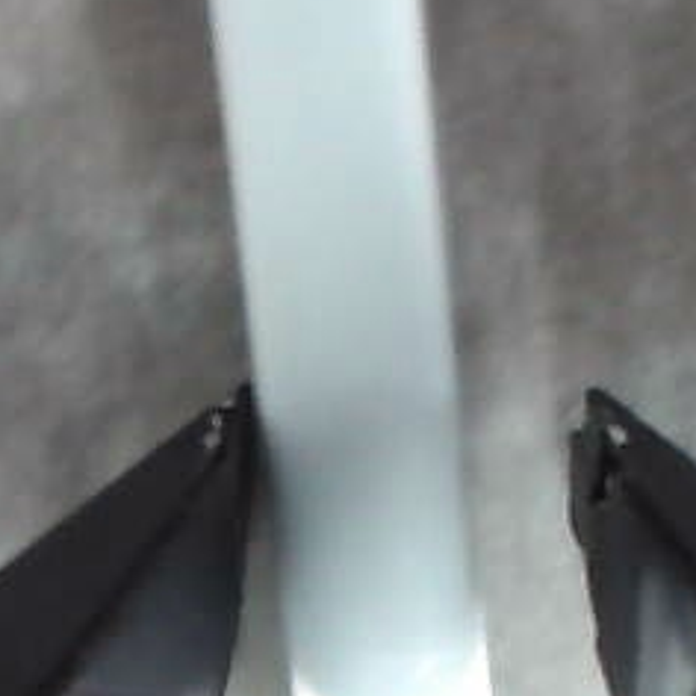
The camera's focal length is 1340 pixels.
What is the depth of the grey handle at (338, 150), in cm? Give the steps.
Real size: about 1.8 cm
Endpoints: (231, 162), (433, 140)
Size in pixels = sqrt((433 - 231)^2 + (162 - 140)^2) = 203 px
Distance from the camera = focal length * real size / size in pixels = 1340 * 1.8 / 203 = 11.9 cm
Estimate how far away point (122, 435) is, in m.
0.132
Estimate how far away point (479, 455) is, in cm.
13.6
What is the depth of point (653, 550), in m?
0.101
